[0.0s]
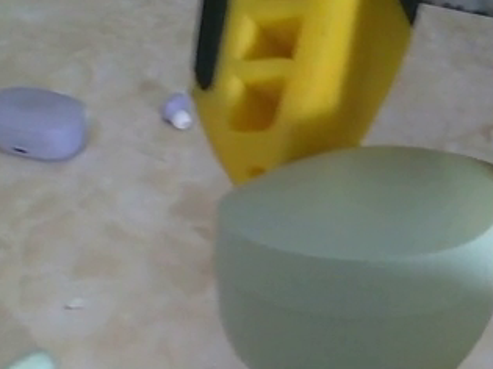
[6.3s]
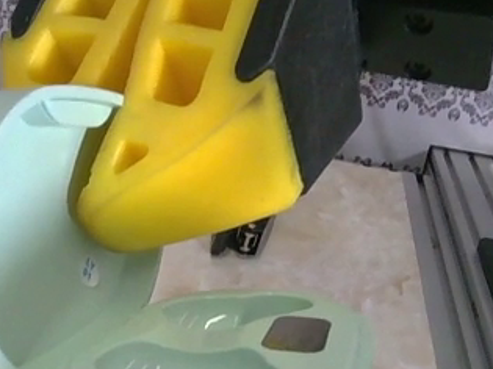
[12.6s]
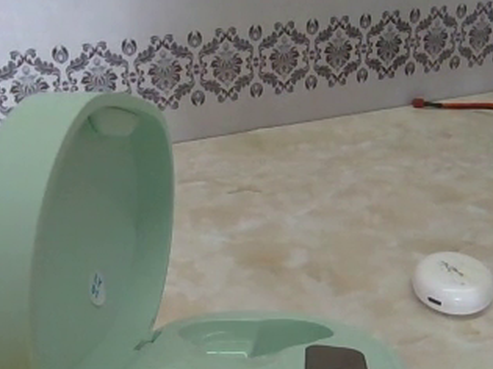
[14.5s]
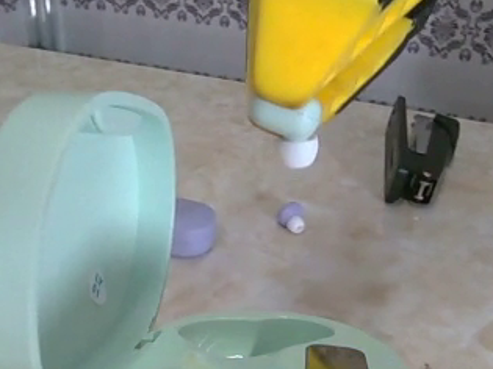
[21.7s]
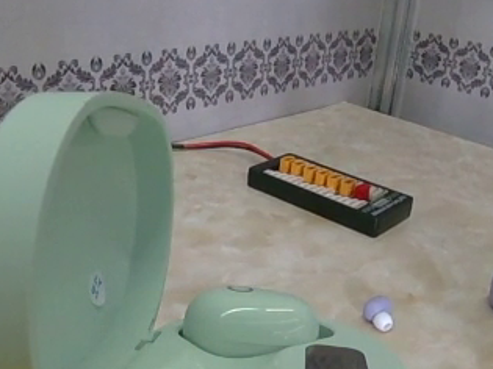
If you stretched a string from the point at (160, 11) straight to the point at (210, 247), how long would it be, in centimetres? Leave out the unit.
27.6
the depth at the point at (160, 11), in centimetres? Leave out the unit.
63.1
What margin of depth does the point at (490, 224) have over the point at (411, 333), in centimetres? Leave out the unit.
16.4
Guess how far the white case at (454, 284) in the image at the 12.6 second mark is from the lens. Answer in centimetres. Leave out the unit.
36.7
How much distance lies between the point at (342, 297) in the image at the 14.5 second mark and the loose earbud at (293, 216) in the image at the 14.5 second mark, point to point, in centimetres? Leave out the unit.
8.2
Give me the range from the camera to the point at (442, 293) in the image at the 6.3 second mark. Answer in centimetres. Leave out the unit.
47.7
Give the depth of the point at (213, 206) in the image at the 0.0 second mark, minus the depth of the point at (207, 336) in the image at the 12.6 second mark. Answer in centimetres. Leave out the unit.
24.5
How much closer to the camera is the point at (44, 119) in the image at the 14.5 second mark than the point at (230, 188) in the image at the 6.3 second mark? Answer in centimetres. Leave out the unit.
3.7
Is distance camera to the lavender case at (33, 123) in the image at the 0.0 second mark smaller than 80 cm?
Yes
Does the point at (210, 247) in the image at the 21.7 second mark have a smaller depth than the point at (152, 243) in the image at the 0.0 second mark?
No
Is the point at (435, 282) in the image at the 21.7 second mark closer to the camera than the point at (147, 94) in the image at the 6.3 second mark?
No
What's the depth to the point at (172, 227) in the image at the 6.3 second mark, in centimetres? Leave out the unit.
10.4
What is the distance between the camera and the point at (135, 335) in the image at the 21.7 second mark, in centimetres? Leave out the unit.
9.5
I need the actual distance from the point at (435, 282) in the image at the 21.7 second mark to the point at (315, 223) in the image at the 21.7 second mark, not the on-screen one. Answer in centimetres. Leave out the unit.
12.1
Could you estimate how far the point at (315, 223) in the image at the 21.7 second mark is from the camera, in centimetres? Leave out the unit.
53.7
